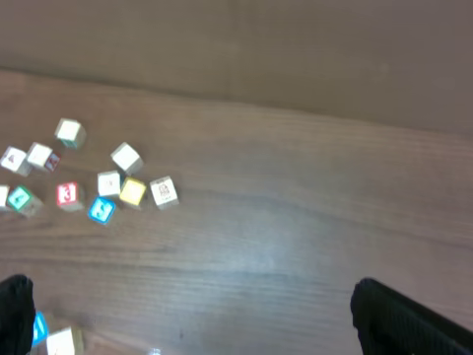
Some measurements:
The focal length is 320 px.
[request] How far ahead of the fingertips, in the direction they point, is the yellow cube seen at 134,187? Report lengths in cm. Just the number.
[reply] 32.9
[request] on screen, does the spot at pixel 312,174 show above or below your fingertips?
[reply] above
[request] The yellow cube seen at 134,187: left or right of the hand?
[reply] left
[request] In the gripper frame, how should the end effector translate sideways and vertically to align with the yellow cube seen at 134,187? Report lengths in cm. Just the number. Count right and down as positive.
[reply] (-9.4, 13.0)
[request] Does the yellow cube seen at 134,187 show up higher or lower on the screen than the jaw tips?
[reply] higher
